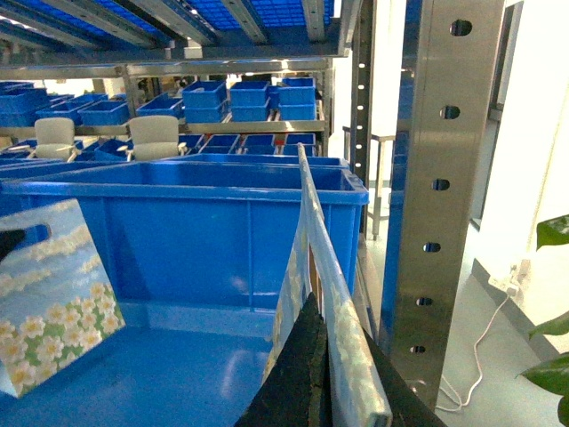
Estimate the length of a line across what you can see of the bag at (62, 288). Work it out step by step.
Physical size ≈ 17.1 cm
Edges: (62, 200), (62, 367)
Apparent size = 367 - 200 = 167 px
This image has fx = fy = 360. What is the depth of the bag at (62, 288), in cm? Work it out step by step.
Depth = focal length · physical size / apparent size = 360 · 17.1 / 167 = 36.9 cm
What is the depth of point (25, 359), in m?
0.319
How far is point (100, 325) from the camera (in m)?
0.395
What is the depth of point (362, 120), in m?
0.867
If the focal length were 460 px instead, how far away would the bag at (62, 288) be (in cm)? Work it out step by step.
Depth = focal length · physical size / apparent size = 460 · 17.1 / 167 = 47.1 cm
